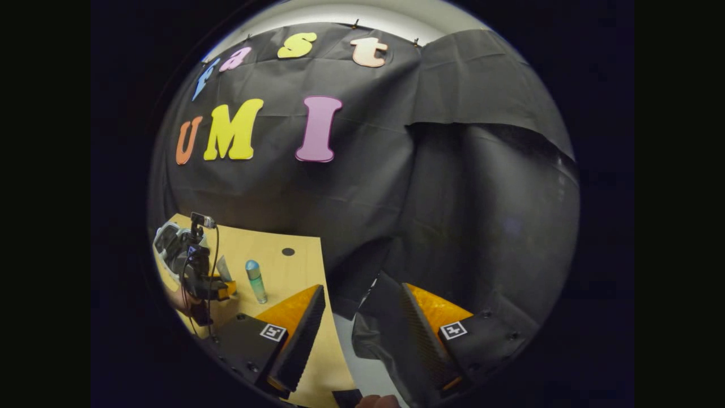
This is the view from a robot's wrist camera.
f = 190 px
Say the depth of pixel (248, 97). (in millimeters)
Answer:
~533 millimetres
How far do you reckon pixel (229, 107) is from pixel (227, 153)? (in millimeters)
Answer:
~258 millimetres
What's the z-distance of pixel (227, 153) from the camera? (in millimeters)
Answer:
~635 millimetres
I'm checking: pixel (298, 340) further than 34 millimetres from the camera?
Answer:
Yes
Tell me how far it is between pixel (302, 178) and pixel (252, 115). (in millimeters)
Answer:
~426 millimetres
